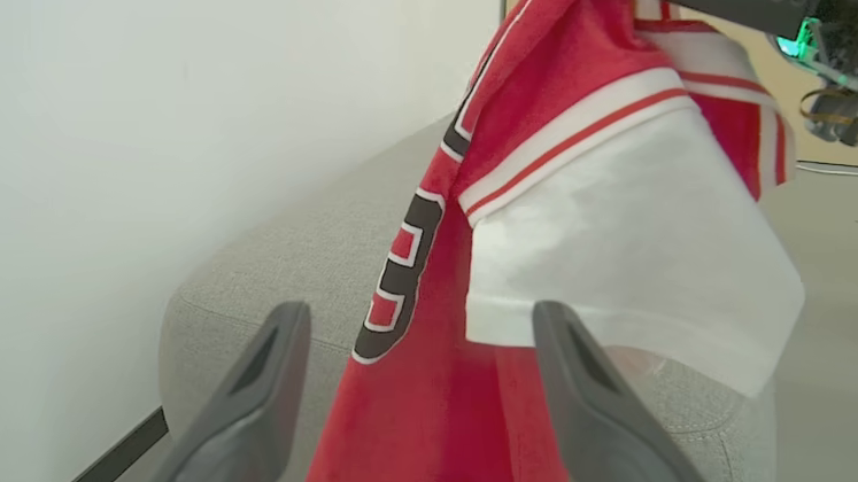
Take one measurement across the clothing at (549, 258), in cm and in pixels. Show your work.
Real size ≈ 13.5 cm
Edge pixels: (415, 195), (774, 363)
Size in pixels = √((774 - 415)² + (363 - 195)²) = 396 px
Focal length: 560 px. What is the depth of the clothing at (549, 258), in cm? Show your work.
Distance from the camera = focal length × real size / size in pixels = 560 × 13.5 / 396 = 19.1 cm
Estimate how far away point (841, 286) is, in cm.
107.7
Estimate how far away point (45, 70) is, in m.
0.546
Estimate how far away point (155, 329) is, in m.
0.740
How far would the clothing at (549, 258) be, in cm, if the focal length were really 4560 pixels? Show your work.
Distance from the camera = focal length × real size / size in pixels = 4560 × 13.5 / 396 = 155.5 cm
